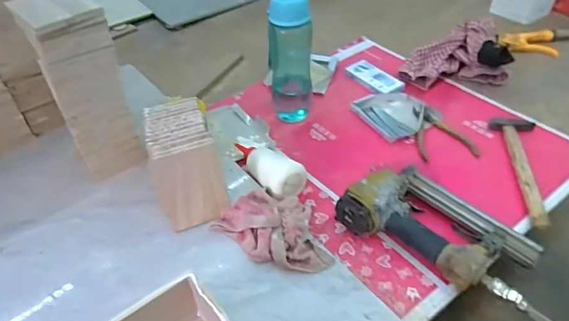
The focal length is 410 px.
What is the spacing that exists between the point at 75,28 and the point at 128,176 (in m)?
0.225

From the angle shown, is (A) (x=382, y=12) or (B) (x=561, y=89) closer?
(B) (x=561, y=89)

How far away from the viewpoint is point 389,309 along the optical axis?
506 mm

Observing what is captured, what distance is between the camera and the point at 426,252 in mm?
542

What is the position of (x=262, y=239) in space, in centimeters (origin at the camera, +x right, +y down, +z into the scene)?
(-3.1, 10.7, 56.1)

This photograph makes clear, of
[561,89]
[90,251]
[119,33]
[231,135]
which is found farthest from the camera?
[119,33]

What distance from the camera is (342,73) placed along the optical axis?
0.917 m

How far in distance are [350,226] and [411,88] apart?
1.333 feet

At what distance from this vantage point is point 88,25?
52.1 centimetres

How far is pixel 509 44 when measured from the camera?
0.979 m

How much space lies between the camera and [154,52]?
1045 millimetres

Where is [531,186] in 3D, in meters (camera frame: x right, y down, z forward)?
(0.374, 0.040, 0.640)

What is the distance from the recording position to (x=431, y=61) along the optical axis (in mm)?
880

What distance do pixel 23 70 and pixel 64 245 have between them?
32.2 cm

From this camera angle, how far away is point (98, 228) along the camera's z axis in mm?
598

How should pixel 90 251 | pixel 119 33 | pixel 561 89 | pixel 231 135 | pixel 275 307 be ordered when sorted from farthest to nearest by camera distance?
pixel 119 33
pixel 561 89
pixel 231 135
pixel 90 251
pixel 275 307

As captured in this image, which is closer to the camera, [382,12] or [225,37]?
[225,37]

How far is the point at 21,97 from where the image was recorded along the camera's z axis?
70.6 cm

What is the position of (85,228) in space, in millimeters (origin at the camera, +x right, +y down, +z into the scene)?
(-293, 101, 600)

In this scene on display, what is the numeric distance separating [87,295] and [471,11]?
1.262 meters

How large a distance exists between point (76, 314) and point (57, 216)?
0.587ft

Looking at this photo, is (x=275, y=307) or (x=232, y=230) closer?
(x=275, y=307)

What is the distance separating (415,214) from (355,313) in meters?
0.175
